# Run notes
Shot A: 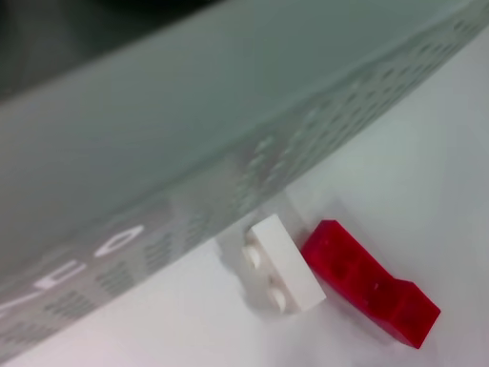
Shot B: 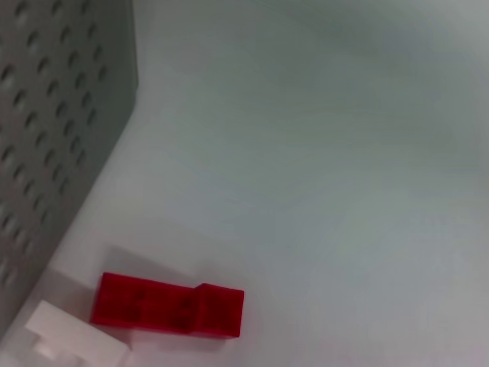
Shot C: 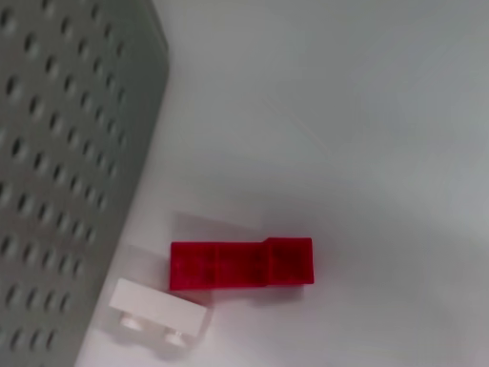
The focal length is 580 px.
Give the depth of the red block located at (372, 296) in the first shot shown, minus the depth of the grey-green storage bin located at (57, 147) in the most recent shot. 4.9 centimetres
